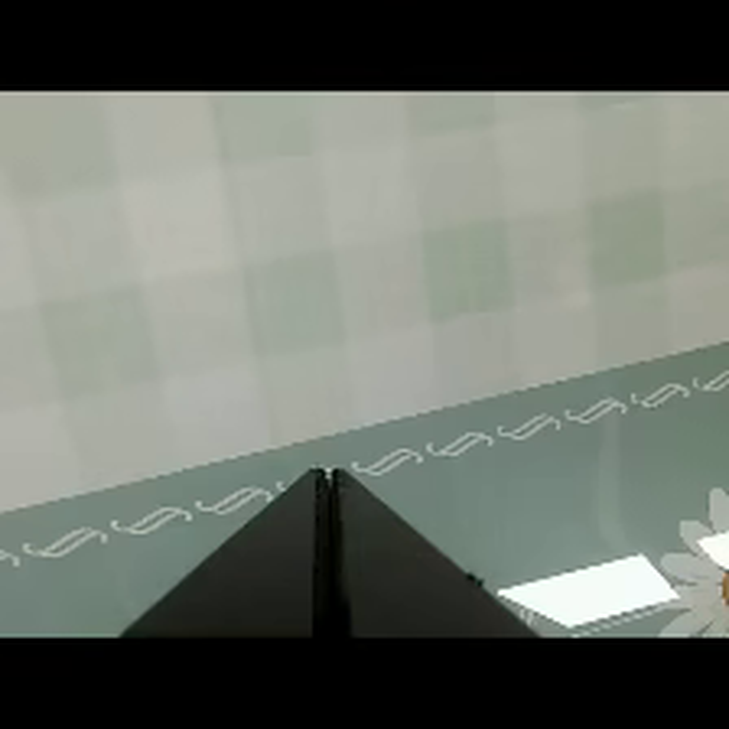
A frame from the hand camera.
<question>please estimate depth for the point at column 105, row 382</question>
<answer>30.9 cm</answer>
<question>19 cm: is the point at column 317, row 209 farther than that from the camera? Reply YES or NO.</question>
<answer>YES</answer>
<question>Does the point at column 242, row 177 sit beyond the 70 cm mark from the camera? Reply YES or NO.</question>
<answer>NO</answer>
<question>Say whether the point at column 76, row 187 is located less than 10 cm from the camera that shot this. Reply YES or NO.</question>
<answer>NO</answer>
<question>Depth estimate for the point at column 366, row 115, please.</question>
<answer>31.3 cm</answer>
<question>Kindly provide the distance between the point at column 105, row 382 and the point at column 242, row 177.</question>
<answer>9.7 cm</answer>
<question>From where this photo was taken, how far away is the point at column 509, row 213?</question>
<answer>33.7 cm</answer>
